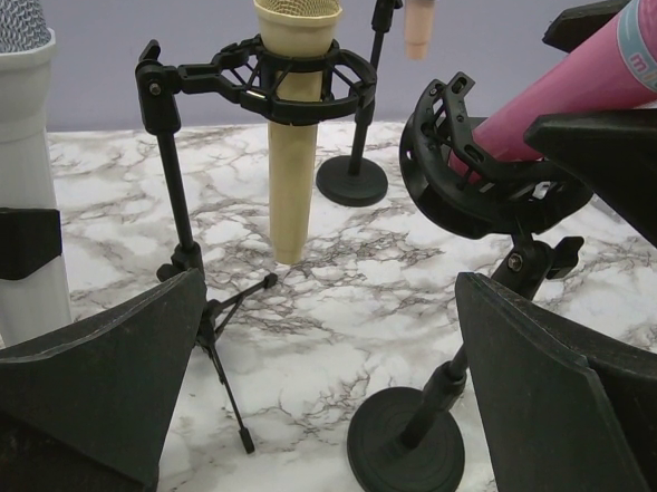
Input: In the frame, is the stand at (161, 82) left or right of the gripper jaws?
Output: left
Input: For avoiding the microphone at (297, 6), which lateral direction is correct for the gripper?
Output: right
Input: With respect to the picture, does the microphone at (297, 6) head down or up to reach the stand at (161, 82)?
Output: down
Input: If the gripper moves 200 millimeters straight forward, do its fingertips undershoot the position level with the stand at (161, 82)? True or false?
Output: false
